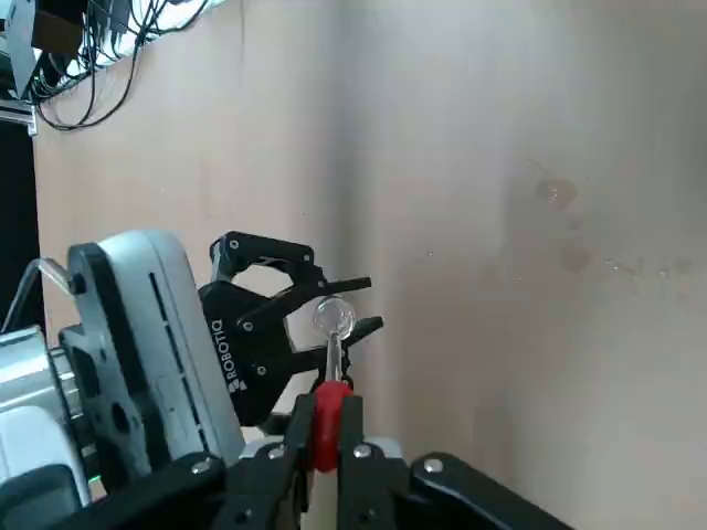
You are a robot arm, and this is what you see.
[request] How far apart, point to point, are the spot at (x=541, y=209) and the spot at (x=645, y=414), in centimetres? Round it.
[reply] about 17 centimetres
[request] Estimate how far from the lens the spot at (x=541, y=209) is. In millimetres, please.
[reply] about 349 millimetres
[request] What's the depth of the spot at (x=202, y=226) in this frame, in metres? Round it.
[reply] about 0.64 metres
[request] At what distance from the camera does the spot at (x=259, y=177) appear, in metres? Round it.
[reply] about 0.56 metres
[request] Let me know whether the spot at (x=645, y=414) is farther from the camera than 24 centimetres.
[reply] yep
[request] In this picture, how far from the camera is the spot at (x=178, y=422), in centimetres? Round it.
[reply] about 13 centimetres
